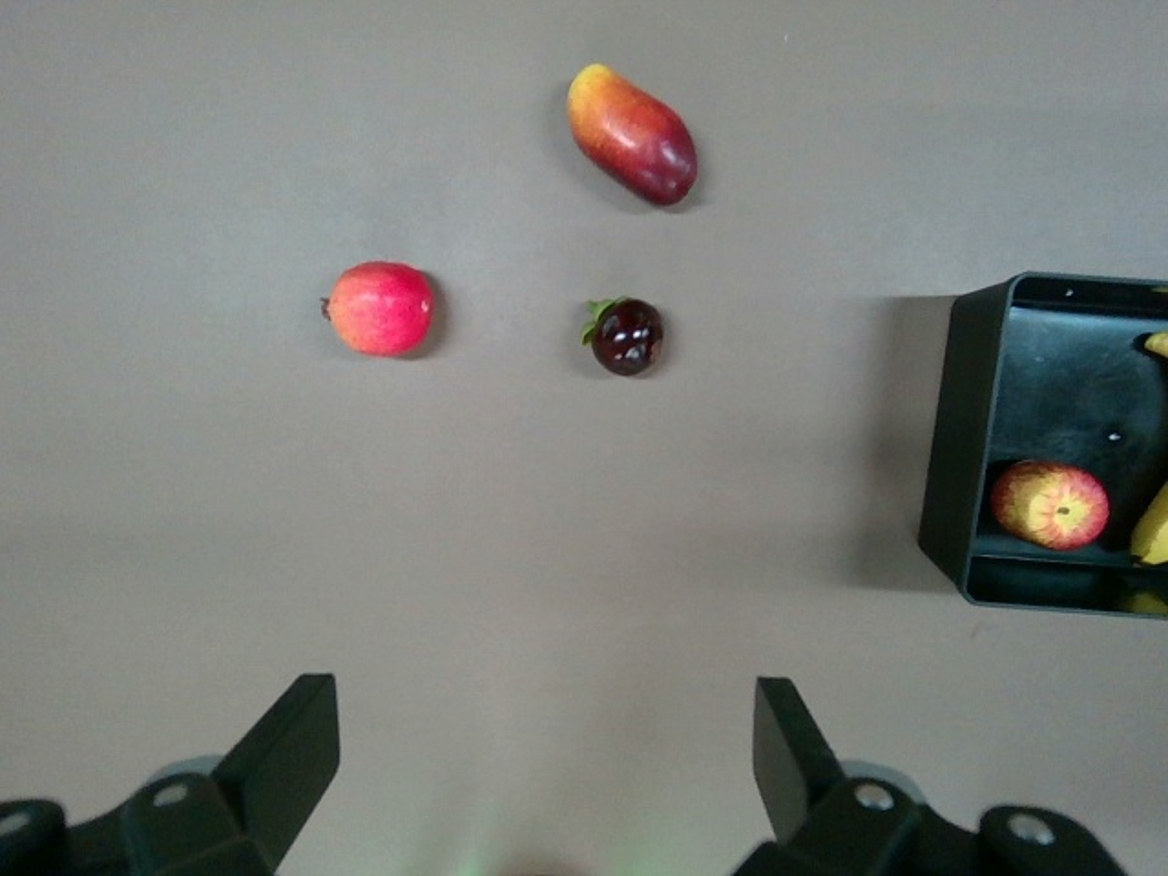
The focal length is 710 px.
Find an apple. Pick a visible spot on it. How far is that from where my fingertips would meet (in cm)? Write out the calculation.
Where the fingertips would meet: at (545, 713), depth ≈ 16.4 cm
Apple: at (1050, 506), depth ≈ 53.7 cm
Forward = object depth − fingertip depth = 53.7 − 16.4 = 37.3 cm
Right of the fingertips ≈ 36.3 cm
Down from the fingertips ≈ -1.6 cm
Total distance = √(forward² + right² + down²) = √(37.3² + 36.3² + (-1.6)²) = 52.1 cm
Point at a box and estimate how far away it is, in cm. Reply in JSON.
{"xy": [957, 440], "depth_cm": 54.6}
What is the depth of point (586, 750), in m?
0.66
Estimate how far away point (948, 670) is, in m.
0.63
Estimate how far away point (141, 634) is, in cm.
66.0
